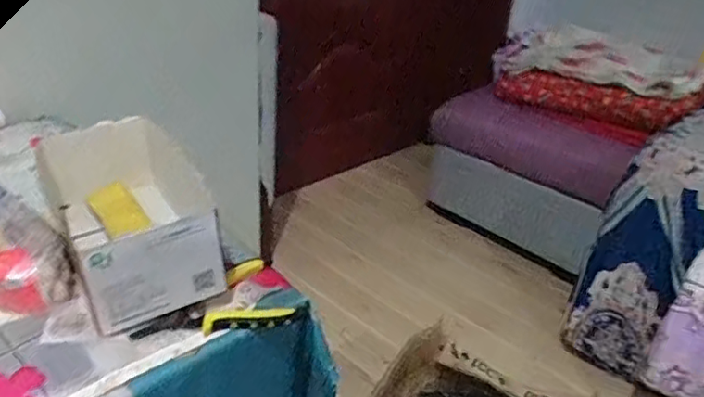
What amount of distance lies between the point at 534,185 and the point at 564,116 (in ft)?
0.61

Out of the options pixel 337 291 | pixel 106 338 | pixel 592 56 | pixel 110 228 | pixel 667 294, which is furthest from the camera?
pixel 592 56

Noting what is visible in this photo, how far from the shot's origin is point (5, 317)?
54.5cm

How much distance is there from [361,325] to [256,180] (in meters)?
0.41

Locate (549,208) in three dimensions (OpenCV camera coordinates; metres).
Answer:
(0.484, 0.024, 1.454)

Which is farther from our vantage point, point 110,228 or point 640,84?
point 640,84

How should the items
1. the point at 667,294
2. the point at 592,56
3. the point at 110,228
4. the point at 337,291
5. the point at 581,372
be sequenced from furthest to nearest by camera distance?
1. the point at 592,56
2. the point at 337,291
3. the point at 581,372
4. the point at 667,294
5. the point at 110,228

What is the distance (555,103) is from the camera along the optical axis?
4.708 feet

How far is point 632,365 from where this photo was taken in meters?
1.23

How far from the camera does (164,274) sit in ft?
1.77

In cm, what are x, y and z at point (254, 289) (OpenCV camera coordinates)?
(-10.2, 9.5, 62.1)

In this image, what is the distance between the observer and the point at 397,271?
1.54m

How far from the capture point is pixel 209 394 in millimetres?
577

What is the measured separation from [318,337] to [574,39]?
150.4 centimetres

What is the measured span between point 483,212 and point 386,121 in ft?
1.28

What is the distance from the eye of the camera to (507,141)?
167.7cm

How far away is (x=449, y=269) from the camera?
1.59m

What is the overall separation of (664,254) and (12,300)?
1.04 meters

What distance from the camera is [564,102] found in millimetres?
1442

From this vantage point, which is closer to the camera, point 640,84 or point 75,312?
point 75,312

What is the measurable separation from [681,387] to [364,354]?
611 mm

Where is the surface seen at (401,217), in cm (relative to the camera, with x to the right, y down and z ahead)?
(15.8, 6.0, 189.0)

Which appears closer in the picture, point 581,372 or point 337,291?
point 581,372
